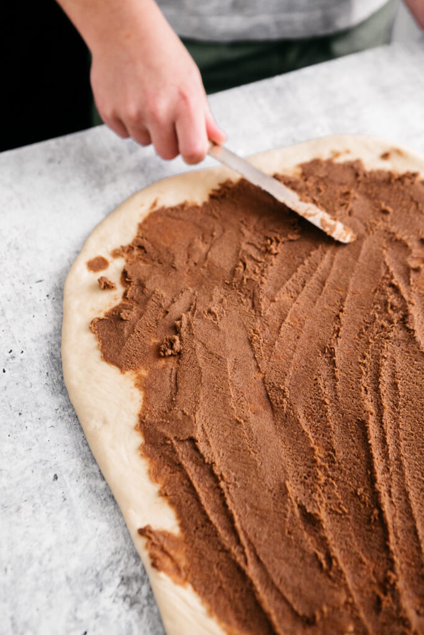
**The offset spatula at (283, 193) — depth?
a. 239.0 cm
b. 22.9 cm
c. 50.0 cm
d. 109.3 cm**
c

